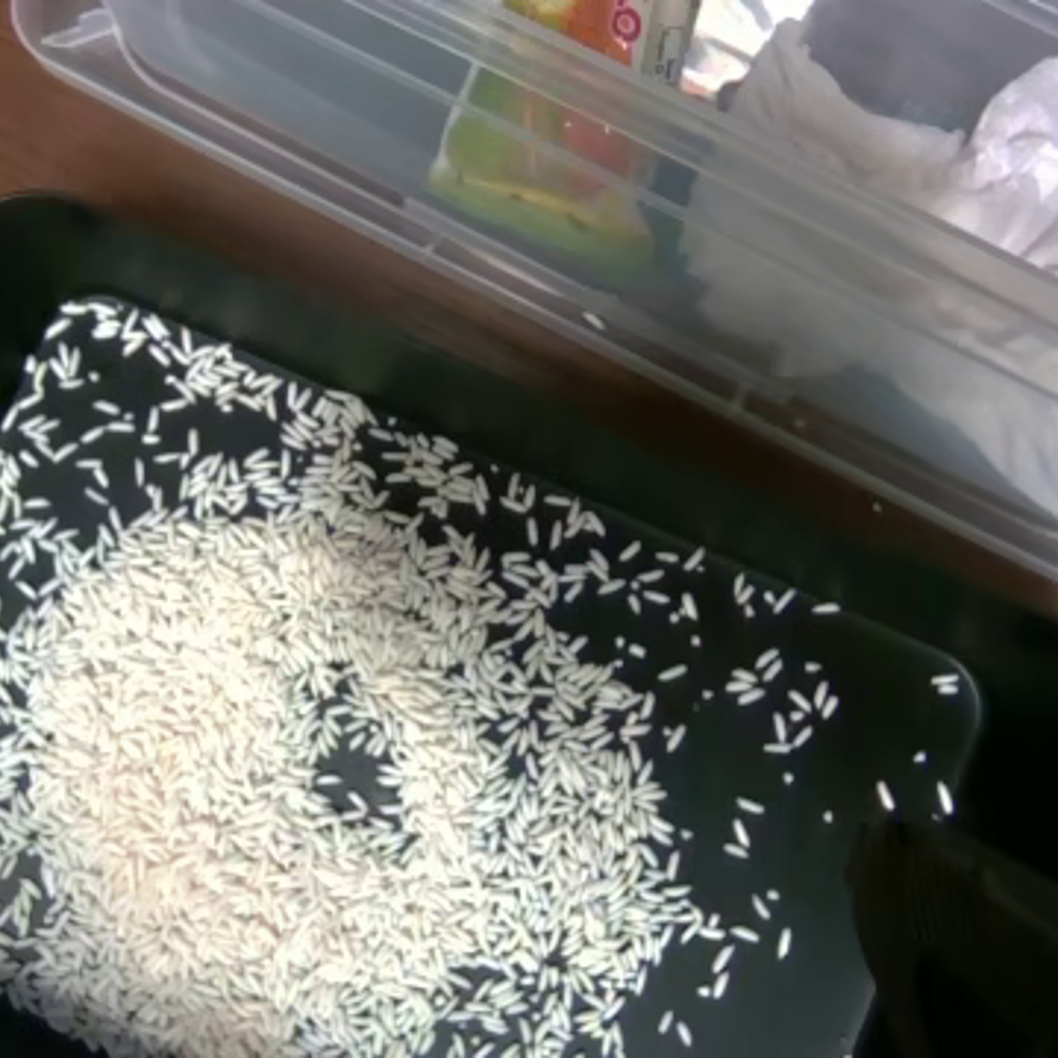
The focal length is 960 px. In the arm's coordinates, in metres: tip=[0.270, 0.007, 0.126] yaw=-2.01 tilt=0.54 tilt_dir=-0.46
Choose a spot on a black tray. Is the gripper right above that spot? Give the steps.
Black tray: at (36, 251)
Going straight down, the gripper lands at: (387, 720)
Error right in the picture: about -0.081 m
Error up in the picture: about 0.107 m
Picture right, in the arm's axes = (cos(yaw), sin(yaw)) = (cos(-2.01), sin(-2.01)) = (-0.425, -0.905)
Picture up, in the arm's axes = (-sin(yaw), cos(yaw)) = (0.905, -0.425)
Move = error right * picture right + error up * picture up = -0.081 * (-0.425, -0.905) + 0.107 * (0.905, -0.425) = (0.131, 0.028) m
Target = tip + move = (0.270, 0.007) + (0.131, 0.028) = (0.401, 0.035) m
Length of the move = sqrt(0.131^2 + 0.028^2) = 0.134 m
Lined up (within 0.02 m)? 0.134 >= 0.02, so no
